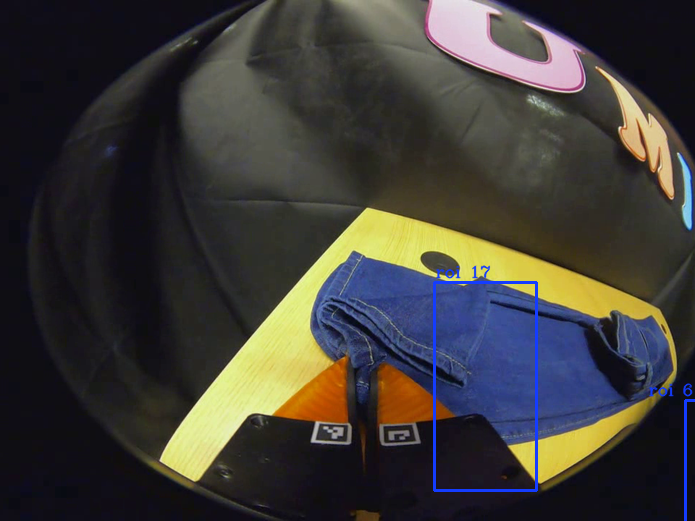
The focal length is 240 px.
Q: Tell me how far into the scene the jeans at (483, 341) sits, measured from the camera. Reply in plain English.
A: Seen from the camera, the jeans at (483, 341) lie at a depth of 15.1 cm.
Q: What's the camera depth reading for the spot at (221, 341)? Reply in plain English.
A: Relative to the camera, the spot at (221, 341) sits at a depth of 55.0 cm.
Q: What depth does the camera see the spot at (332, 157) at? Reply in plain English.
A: The spot at (332, 157) has a depth from the camera of 33.4 cm.
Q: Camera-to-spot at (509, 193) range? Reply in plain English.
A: From where the picture was taken, the spot at (509, 193) is about 28.6 cm away.
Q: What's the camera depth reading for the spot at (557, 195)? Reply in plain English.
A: The photo places the spot at (557, 195) at a depth of 24.6 cm.
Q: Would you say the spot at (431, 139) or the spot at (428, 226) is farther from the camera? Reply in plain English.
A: For the spot at (431, 139) versus the spot at (428, 226), the deeper object is the spot at (428, 226).
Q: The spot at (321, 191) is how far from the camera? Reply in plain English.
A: The distance between the lens and the spot at (321, 191) is 37.4 cm.
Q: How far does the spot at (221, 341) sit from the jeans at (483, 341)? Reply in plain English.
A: The direct distance between the jeans at (483, 341) and the spot at (221, 341) works out to 64.3 cm.
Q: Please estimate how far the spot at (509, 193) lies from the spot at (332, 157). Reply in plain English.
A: A string stretched from the spot at (509, 193) to the spot at (332, 157) would measure 28.9 cm.
